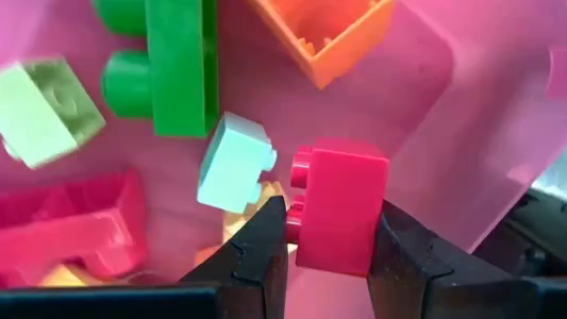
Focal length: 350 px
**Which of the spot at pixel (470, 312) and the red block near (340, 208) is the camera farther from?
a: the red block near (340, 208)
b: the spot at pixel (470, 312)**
a

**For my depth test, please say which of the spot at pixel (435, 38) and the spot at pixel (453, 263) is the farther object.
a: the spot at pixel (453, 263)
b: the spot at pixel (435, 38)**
b

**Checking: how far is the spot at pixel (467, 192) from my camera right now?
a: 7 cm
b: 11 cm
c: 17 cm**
c

